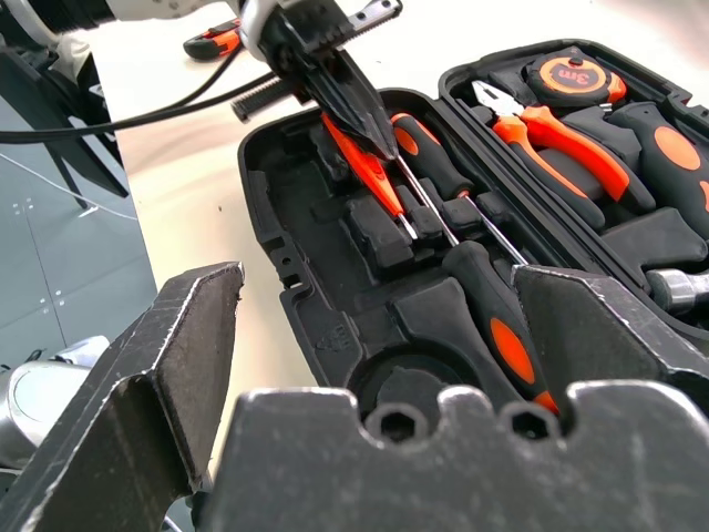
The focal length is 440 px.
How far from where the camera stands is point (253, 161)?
288mm

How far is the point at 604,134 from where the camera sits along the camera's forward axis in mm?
271

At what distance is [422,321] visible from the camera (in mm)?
206

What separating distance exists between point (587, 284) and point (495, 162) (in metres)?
0.203

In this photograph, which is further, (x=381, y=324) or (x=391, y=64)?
(x=391, y=64)

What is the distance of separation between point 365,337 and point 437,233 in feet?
0.232

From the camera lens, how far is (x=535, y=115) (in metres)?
0.283

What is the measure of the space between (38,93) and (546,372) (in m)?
1.080

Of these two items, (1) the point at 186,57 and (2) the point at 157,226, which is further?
(1) the point at 186,57

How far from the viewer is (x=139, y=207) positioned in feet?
0.994

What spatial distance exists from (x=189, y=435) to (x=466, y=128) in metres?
0.267

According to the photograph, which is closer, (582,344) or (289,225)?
(582,344)

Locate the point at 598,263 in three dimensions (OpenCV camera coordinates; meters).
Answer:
(0.120, 0.000, 0.213)

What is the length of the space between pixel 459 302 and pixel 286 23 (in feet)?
0.589

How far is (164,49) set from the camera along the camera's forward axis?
446 millimetres

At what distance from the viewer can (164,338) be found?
0.204ft

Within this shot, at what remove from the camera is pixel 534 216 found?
23.3 centimetres

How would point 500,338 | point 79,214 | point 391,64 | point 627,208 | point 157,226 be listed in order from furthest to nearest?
point 79,214 > point 391,64 > point 157,226 > point 627,208 > point 500,338

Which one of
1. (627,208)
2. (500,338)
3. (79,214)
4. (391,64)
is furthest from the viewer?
(79,214)

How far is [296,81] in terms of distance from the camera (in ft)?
0.904

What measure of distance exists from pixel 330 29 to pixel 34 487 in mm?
258

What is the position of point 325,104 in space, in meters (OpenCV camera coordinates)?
(-0.016, -0.094, 0.261)

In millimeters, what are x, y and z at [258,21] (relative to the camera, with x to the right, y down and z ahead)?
(-53, -138, 251)
